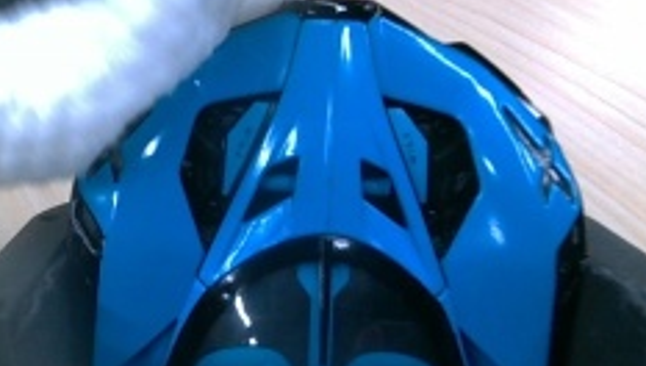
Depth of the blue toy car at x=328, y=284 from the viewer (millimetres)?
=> 69 millimetres
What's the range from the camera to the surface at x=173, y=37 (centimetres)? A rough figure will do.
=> 8 centimetres
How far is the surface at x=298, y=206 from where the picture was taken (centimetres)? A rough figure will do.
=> 7 centimetres
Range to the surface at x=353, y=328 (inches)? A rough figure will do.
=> 3 inches
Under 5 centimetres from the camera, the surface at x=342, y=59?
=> Nope
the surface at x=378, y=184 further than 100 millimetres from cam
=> Nope
